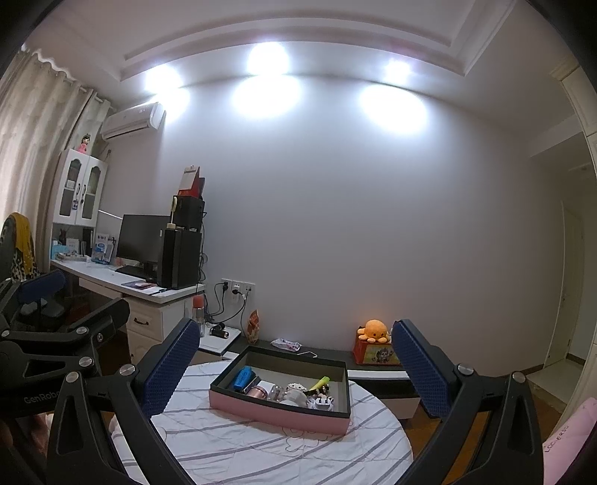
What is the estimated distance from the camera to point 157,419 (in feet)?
0.939

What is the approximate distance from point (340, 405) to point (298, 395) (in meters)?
0.114

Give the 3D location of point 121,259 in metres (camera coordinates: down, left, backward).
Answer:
(0.032, 1.506, -1.604)

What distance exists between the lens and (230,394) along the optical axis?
374 millimetres

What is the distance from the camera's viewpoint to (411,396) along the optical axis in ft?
3.479

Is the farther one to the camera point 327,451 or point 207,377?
point 207,377

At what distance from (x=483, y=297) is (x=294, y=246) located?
1600mm

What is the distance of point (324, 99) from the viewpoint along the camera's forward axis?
1.505 metres

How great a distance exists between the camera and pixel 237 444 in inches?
11.29

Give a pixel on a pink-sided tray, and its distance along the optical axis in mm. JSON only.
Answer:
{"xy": [276, 412], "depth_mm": 358}

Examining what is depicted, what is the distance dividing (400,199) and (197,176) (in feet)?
4.550

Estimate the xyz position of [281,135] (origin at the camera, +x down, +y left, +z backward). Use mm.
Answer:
(-887, 92, -1531)

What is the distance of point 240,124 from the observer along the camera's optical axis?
1560 mm

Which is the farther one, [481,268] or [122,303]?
[481,268]

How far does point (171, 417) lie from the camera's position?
306mm

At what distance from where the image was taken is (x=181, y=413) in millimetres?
327

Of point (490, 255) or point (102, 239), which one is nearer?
point (490, 255)

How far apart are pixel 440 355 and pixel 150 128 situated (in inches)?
94.26
